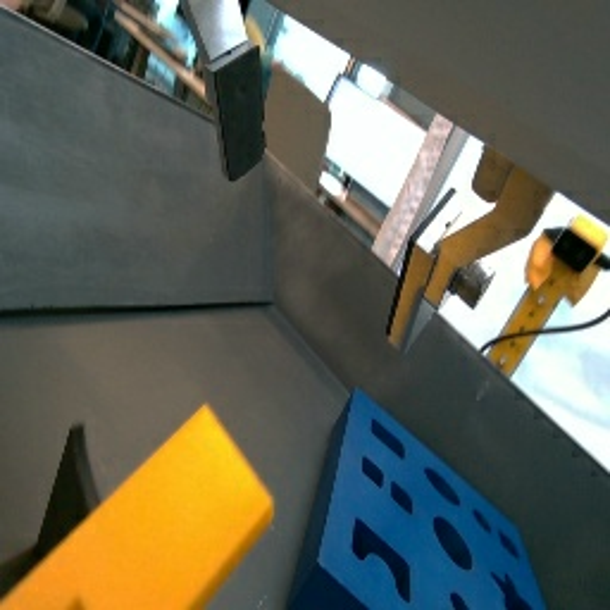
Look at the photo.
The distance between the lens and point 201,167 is 51.8 cm.
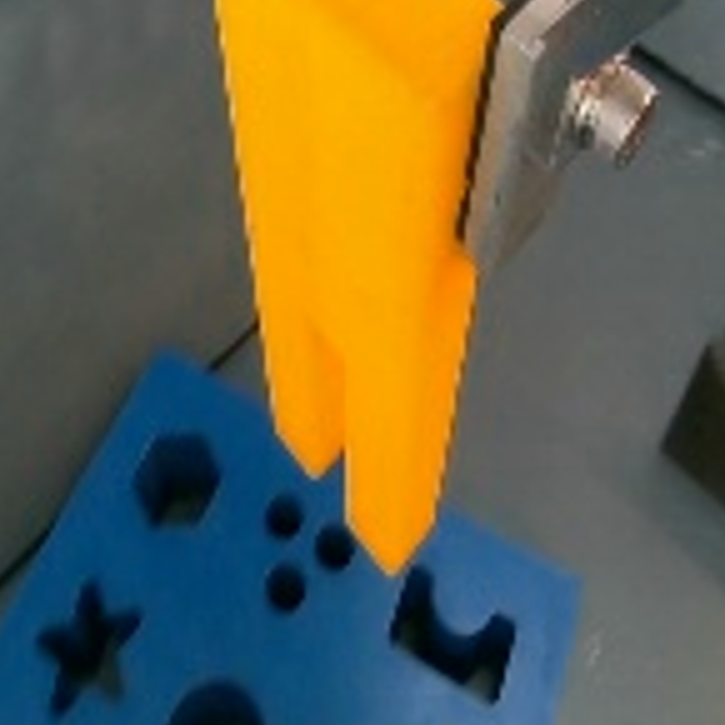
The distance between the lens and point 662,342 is 48.9 cm.
